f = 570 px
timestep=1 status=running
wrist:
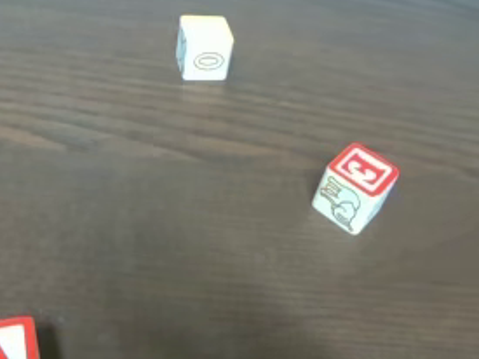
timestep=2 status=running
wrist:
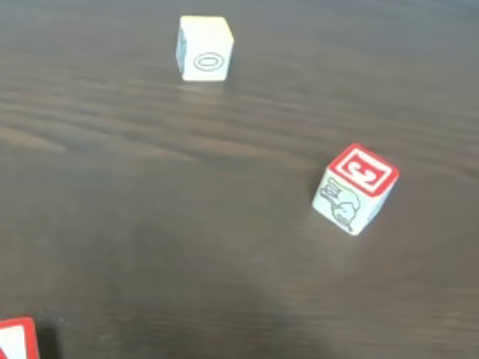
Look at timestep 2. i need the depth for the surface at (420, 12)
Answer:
Approx. 498 mm.
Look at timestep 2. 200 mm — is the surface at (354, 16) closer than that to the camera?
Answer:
No.
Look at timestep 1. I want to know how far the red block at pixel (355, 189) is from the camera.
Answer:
Approx. 286 mm.
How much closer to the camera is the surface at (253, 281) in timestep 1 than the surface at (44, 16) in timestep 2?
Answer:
121 mm.
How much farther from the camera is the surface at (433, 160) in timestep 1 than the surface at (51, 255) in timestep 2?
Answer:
98 mm.
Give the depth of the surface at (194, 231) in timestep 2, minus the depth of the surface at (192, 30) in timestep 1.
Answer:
-70 mm.
